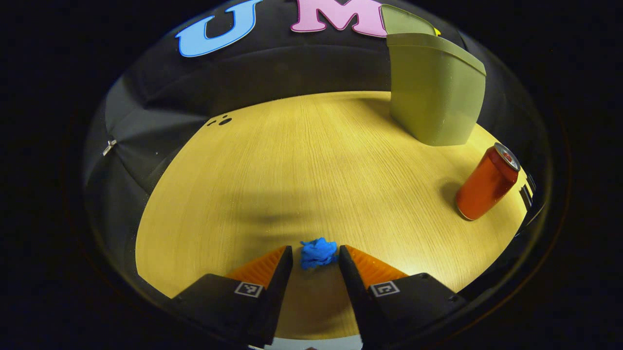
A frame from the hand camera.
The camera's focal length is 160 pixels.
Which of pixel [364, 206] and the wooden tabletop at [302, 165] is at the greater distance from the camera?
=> the wooden tabletop at [302, 165]
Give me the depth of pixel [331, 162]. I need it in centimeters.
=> 24.0 centimeters
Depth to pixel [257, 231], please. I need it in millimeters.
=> 170 millimeters
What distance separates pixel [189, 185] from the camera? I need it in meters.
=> 0.242 meters
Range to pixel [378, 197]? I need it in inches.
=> 7.3 inches
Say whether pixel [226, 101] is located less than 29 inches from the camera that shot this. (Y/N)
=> Y
